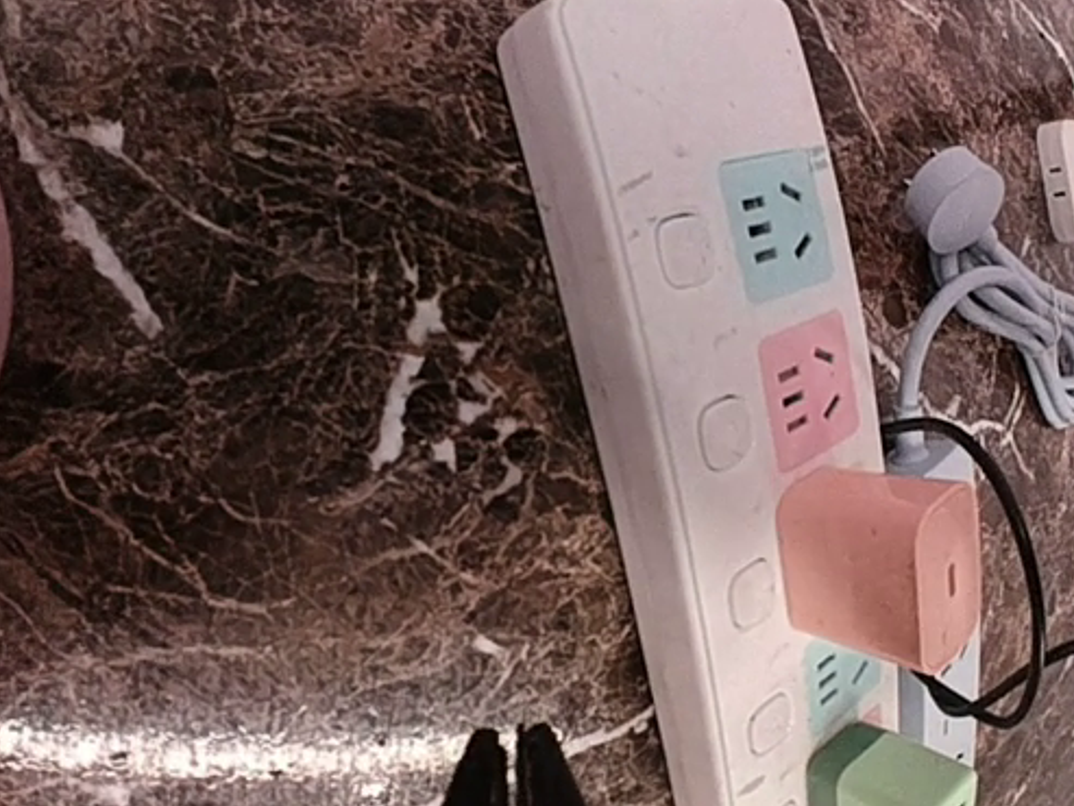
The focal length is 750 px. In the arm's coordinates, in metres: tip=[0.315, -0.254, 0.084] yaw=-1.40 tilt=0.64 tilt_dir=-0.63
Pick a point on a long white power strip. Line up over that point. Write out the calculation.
Long white power strip: pixel (667, 116)
Spot straight below the gripper: (357, 613)
Offset right in the image: about 0.060 m
Offset up in the image: about 0.106 m
Image right, in the arm's axes = (cos(yaw), sin(yaw)) = (cos(-1.40), sin(-1.40)) = (0.170, -0.985)
Image up, in the arm's axes = (-sin(yaw), cos(yaw)) = (0.985, 0.170)
Move = offset right * image right + offset up * image up = 0.060 * (0.170, -0.985) + 0.106 * (0.985, 0.170) = (0.115, -0.041) m
Goal = tip + move = (0.315, -0.254) + (0.115, -0.041) = (0.430, -0.295) m
Length of the move = sqrt(0.115^2 + (-0.041)^2) = 0.122 m
Lined up before the move (within 0.02 m)? 0.122 >= 0.02, so no
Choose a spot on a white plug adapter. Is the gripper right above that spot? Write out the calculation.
White plug adapter: pixel (1064, 140)
Spot straight below the gripper: (357, 613)
Offset right in the image: about 0.352 m
Offset up in the image: about 0.165 m
Image right, in the arm's axes = (cos(yaw), sin(yaw)) = (cos(-1.40), sin(-1.40)) = (0.170, -0.985)
Image up, in the arm's axes = (-sin(yaw), cos(yaw)) = (0.985, 0.170)
Move = offset right * image right + offset up * image up = 0.352 * (0.170, -0.985) + 0.165 * (0.985, 0.170) = (0.222, -0.319) m
Goal = tip + move = (0.315, -0.254) + (0.222, -0.319) = (0.537, -0.573) m
Length of the move = sqrt(0.222^2 + (-0.319)^2) = 0.389 m
Lined up (within 0.02 m)? 0.389 >= 0.02, so no
